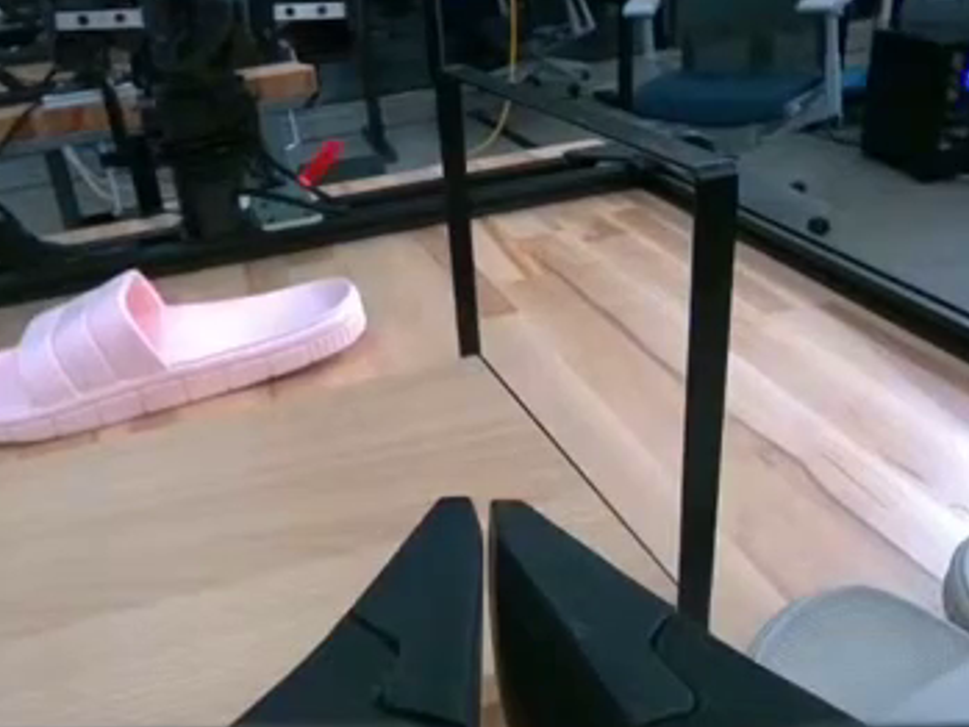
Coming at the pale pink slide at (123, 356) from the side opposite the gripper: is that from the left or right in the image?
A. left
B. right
A
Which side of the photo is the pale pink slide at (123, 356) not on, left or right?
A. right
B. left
A
